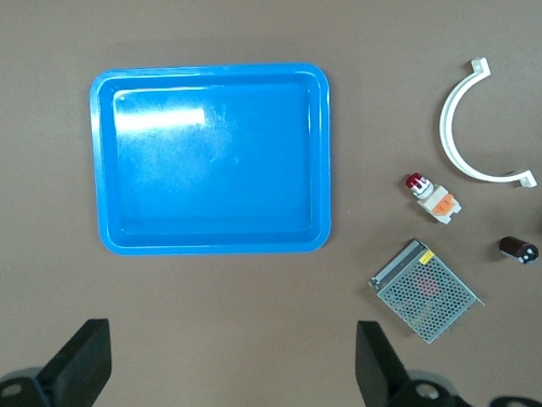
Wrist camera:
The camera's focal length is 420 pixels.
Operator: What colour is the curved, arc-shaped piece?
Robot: The curved piece is white.
Operator: Judging from the image, how far is point (191, 79) from the blue tray at (103, 161)? I need it in cm. No need to be exact. Number only.
Robot: 17
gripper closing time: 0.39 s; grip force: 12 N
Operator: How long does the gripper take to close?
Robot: The gripper takes 0.39 s to close.
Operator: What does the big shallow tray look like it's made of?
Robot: It seems to be made of shiny plastic.
Operator: Along the viewing direction, how far away is the blue tray at (103, 161)? I need it in cm. No need to be exact. Number only.
Robot: 59
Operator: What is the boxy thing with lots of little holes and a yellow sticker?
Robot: A power supply unit
